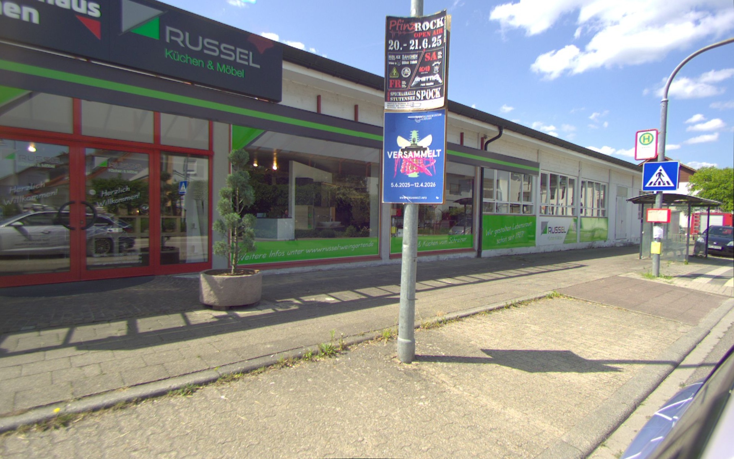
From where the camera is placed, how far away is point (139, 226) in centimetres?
1020

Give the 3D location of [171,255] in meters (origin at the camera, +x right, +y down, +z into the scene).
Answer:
(-4.83, 0.74, 9.59)

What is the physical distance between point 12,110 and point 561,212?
1890 centimetres

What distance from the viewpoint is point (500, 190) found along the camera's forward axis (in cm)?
1489

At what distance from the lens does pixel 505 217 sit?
47.1ft

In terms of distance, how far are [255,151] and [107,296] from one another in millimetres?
5051

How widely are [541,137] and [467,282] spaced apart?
9.45 metres

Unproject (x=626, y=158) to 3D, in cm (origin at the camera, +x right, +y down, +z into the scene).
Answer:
(1450, -354, 2083)

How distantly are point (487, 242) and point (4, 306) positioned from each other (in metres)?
12.6

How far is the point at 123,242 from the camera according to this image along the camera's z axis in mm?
10051

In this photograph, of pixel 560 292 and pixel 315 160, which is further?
pixel 315 160

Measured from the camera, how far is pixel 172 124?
6.89 metres

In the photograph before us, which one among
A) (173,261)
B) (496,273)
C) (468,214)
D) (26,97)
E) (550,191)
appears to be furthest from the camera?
(550,191)

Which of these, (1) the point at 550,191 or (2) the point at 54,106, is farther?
(1) the point at 550,191

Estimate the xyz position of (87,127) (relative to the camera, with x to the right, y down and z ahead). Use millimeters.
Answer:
(-4380, -1501, 6061)

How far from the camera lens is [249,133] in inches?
308

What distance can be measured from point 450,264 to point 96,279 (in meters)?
8.10

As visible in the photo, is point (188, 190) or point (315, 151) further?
point (315, 151)

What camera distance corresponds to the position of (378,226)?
1033 centimetres

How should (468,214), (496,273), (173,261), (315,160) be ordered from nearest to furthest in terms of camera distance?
(173,261) < (496,273) < (315,160) < (468,214)

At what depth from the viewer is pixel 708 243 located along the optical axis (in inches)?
645

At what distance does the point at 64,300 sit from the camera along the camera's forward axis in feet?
15.9

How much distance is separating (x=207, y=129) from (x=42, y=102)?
2.43 m
